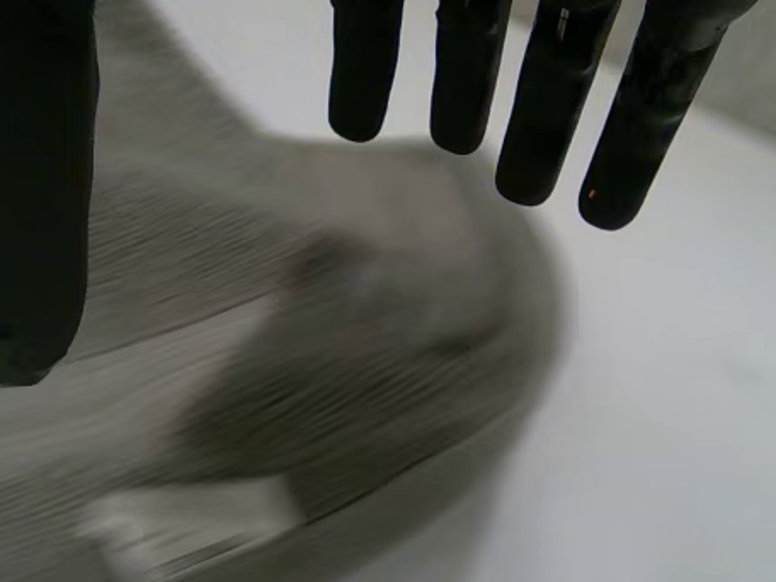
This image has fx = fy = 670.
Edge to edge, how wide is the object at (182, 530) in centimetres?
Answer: Maybe 2.6 cm.
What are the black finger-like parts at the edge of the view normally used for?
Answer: Gripping and holding things
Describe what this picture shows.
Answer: A blurry close view of a crumpled grey, fabric-like item on a white surface, with black gripper fingers at the top and left edges.
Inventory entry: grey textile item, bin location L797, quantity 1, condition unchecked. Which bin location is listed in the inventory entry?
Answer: L797
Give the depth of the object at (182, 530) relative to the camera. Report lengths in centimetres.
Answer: Estimated at 19.1 cm.
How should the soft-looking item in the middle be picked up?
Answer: Pinch a raised fold gently and lift it slowly so it doesn't snag or slip.
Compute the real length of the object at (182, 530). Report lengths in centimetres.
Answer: Maybe 5.8 cm.
